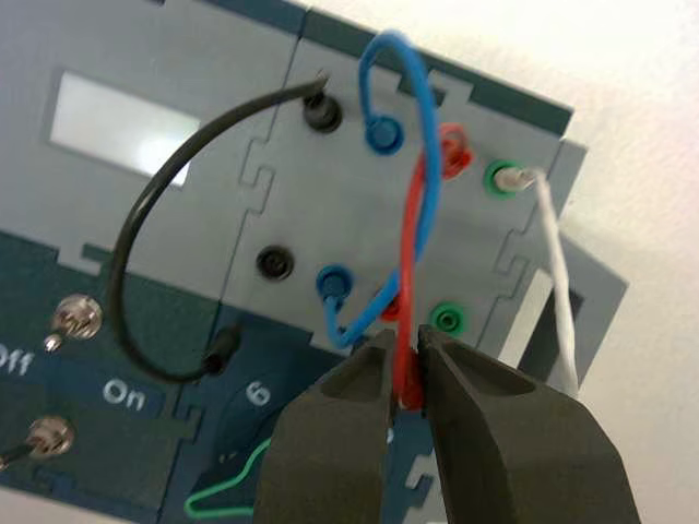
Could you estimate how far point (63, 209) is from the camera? 18 centimeters.
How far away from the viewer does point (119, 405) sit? Around 19 centimeters.
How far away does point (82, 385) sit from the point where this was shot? It's roughly 19 centimeters from the lens.
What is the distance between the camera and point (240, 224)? Roughly 17 centimeters.
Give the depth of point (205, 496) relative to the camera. The depth is 17 centimeters.
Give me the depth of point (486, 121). Depth: 16 centimeters.
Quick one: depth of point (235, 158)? About 17 centimeters from the camera.
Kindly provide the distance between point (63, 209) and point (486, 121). About 16 centimeters, straight-line.
